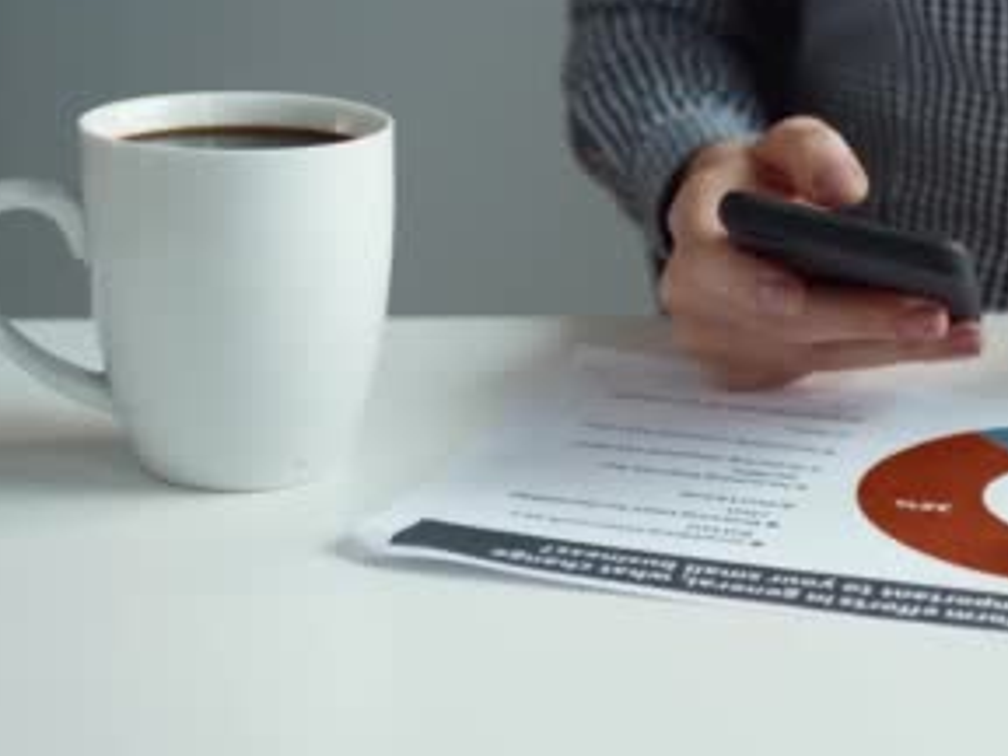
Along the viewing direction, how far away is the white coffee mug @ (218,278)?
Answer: About 903 millimeters.
